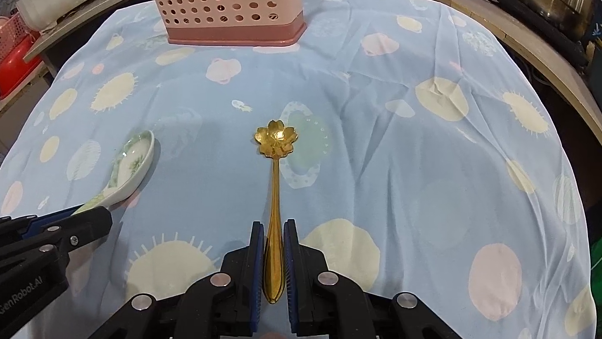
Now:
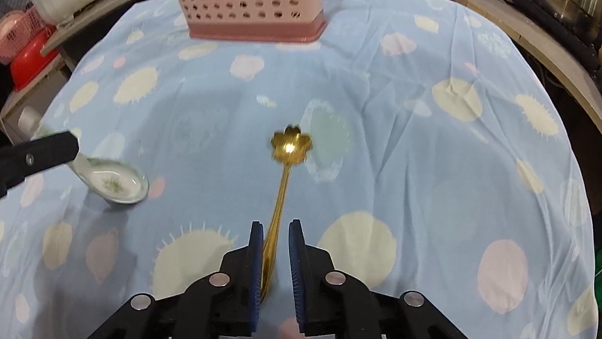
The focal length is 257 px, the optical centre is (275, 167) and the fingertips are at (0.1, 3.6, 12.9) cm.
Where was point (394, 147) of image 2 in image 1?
[375, 150]
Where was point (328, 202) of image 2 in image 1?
[305, 209]
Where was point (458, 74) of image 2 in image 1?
[442, 73]
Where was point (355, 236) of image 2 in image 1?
[335, 245]
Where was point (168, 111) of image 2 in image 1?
[143, 118]
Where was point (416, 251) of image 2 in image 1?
[401, 259]
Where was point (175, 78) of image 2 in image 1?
[151, 84]
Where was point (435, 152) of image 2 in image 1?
[420, 154]
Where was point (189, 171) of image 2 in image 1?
[162, 179]
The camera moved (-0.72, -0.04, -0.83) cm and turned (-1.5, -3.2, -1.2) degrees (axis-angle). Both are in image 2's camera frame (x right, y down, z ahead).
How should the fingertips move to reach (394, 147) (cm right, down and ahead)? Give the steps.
Same point in image 1: (375, 150)
Lens distortion: small
With the camera's turn undone = (375, 150) rotated by (1.5, 3.2, 1.2) degrees = (393, 145)
Disparity in y = 145 - 147 = -2 px, too small to triangulate
Estimated depth: about 16.3 cm
Right of the camera: about 8.2 cm
Down from the camera: about -1.3 cm
From the fingertips = (right, down, depth) - fingertips = (8.2, -1.3, 16.3) - (0.1, 3.6, 12.9) = (8.1, -4.9, 3.4) cm
If I closed now, would that point be between the fingertips? no
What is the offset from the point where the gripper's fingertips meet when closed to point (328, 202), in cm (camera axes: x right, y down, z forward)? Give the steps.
Same point in image 1: (305, 209)
Lens distortion: small
With the camera's turn undone = (305, 209) rotated by (1.5, 3.2, 1.2) degrees = (319, 203)
Disparity in x = 319 - 328 = -9 px, too small to triangulate
Estimated depth: about 15.3 cm
Right of the camera = (x - centre x) * depth / focal length = (328 - 275) * 15.3 / 257 = 3.2 cm
Down from the camera = (y - centre y) * depth / focal length = (202 - 167) * 15.3 / 257 = 2.1 cm
From the fingertips = (right, down, depth) - fingertips = (3.2, 2.1, 15.3) - (0.1, 3.6, 12.9) = (3.1, -1.5, 2.4) cm
If I closed now, would that point be between the fingertips? no
